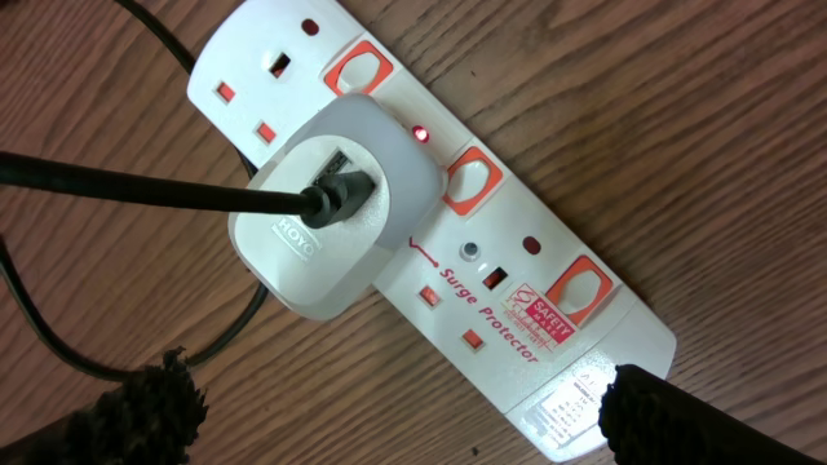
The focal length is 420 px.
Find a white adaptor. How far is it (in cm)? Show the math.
Position in the image: (512, 297)
Edge pixels: (204, 48), (601, 434)
Apparent span = sqrt((601 - 204)^2 + (434 - 48)^2) = 554 px
Physical span: about 20.0 cm
Distance from the camera = focal length * physical span / apparent span = 420 * 20.0 / 554 = 15.2 cm
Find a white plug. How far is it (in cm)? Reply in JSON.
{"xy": [317, 265], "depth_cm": 12.2}
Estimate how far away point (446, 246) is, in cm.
14.8
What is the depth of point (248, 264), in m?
0.13
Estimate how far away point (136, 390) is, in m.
0.07
